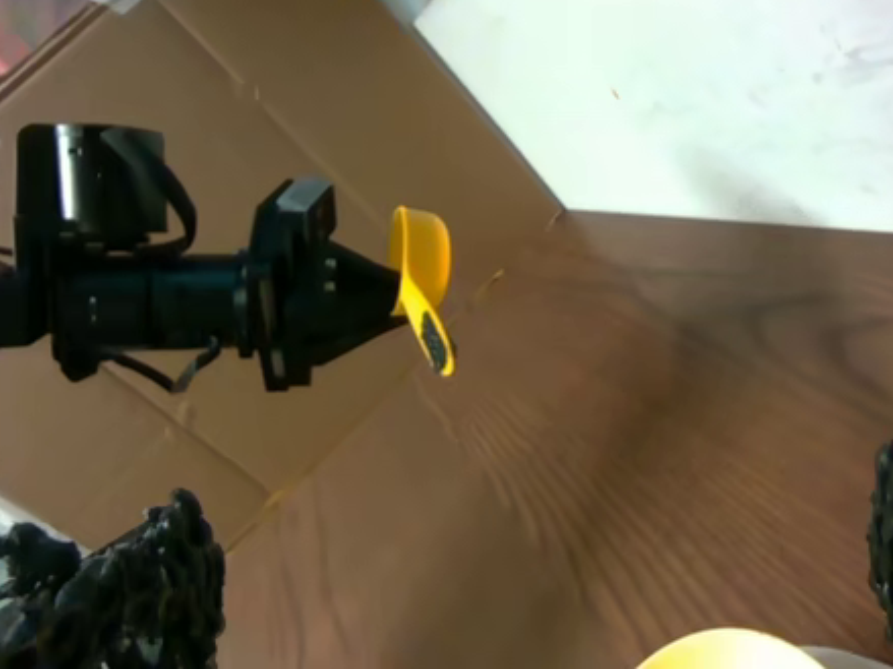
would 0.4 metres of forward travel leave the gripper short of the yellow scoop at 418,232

No

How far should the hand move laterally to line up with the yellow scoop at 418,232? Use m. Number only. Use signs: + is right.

-0.058

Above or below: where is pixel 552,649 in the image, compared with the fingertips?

Below

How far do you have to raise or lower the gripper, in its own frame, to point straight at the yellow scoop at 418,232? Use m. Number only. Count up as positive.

-0.049

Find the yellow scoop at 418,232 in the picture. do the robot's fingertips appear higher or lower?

Lower

